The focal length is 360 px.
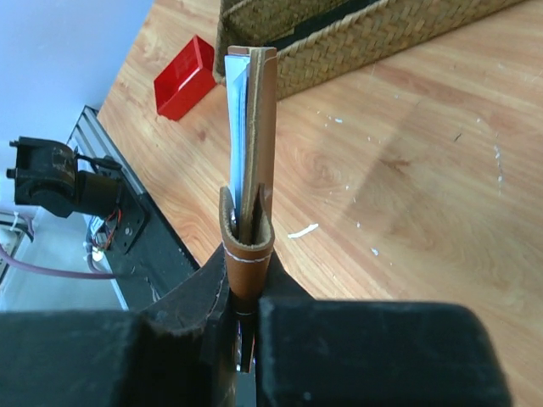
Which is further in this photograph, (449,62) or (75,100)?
(75,100)

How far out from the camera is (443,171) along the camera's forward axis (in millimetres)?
266

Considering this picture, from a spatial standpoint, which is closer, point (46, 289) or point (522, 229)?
point (522, 229)

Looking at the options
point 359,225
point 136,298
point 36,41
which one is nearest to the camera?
point 359,225

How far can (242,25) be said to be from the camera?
0.393m

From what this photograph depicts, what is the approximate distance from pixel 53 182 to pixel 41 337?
19.32 inches

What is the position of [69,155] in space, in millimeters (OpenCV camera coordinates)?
(-274, -65, 483)

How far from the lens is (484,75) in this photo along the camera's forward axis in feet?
0.862

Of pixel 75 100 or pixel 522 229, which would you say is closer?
pixel 522 229

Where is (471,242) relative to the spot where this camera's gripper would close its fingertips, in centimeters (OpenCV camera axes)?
(14.2, 0.9, 9.5)

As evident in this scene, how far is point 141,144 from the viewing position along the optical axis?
0.563m

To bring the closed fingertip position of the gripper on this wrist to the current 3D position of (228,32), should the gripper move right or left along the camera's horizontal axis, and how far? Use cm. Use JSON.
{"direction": "left", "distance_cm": 3.8}

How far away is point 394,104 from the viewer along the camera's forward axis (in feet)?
0.993

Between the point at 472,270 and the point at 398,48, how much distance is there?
0.185m

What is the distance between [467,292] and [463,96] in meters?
0.140

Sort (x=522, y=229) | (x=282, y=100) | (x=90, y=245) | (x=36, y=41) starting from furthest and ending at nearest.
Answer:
(x=36, y=41) > (x=90, y=245) > (x=282, y=100) > (x=522, y=229)

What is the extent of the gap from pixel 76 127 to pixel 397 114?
693 millimetres

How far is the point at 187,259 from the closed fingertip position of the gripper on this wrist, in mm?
297

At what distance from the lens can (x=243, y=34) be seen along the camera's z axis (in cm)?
40.5

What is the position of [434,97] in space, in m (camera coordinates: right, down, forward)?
(0.126, -0.082, 0.282)

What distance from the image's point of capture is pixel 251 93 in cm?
8.7

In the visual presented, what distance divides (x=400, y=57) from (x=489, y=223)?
157mm

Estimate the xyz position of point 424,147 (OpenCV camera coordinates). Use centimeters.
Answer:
(11.6, -4.3, 27.9)

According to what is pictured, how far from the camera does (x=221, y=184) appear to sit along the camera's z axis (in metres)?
0.420

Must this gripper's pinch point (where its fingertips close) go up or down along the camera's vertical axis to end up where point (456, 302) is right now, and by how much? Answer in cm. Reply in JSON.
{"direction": "down", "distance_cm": 4.8}

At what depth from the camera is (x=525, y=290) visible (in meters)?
0.220

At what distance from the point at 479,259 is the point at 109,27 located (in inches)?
29.11
